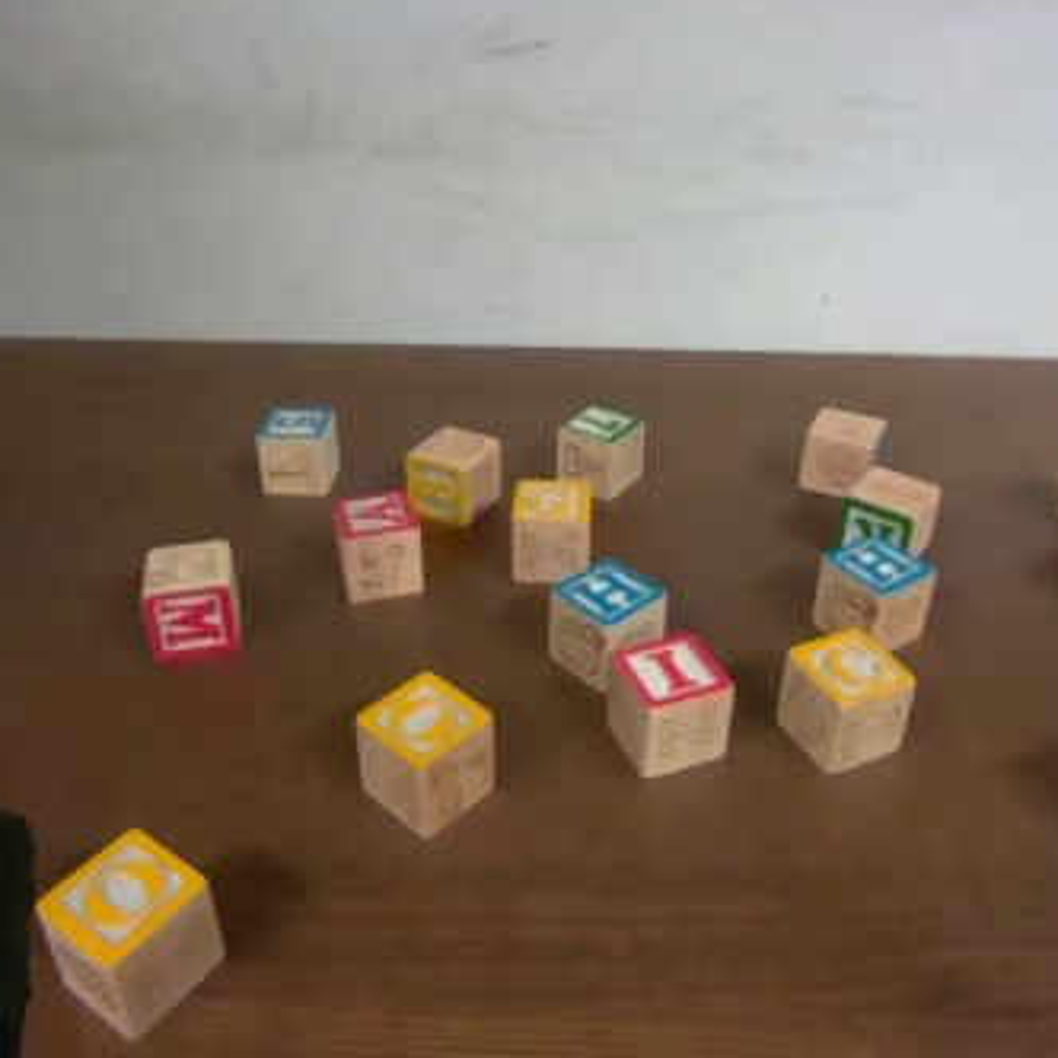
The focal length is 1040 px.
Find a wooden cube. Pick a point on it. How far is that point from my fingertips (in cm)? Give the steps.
Where the fingertips would meet: pixel (525, 853), depth ≈ 9.5 cm
Wooden cube: pixel (129, 916), depth ≈ 24.8 cm
Forward = object depth − fingertip depth = 24.8 − 9.5 = 15.3 cm
Right of the fingertips ≈ -9.7 cm
Down from the fingertips ≈ 7.0 cm
Straight-line distance = √(forward² + right² + down²) = √(15.3² + (-9.7)² + 7.0²) = 19.4 cm
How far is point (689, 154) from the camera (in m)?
0.573
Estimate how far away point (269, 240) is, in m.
0.610
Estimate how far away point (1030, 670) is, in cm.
37.8
